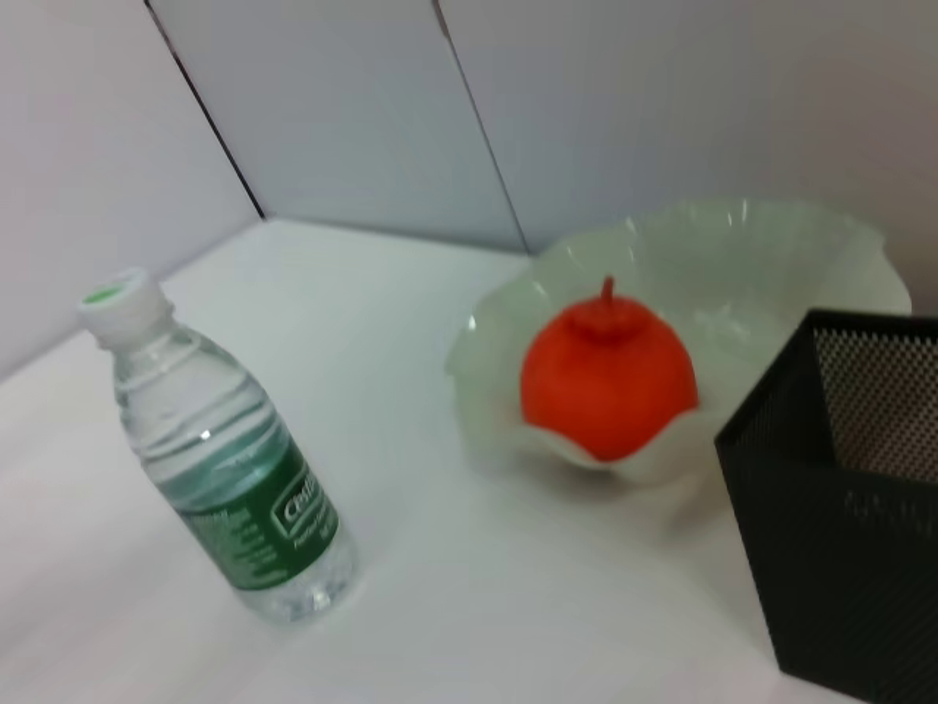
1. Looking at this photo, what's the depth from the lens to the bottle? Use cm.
That's 37.3 centimetres.
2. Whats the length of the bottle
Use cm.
It's 17.9 centimetres long.
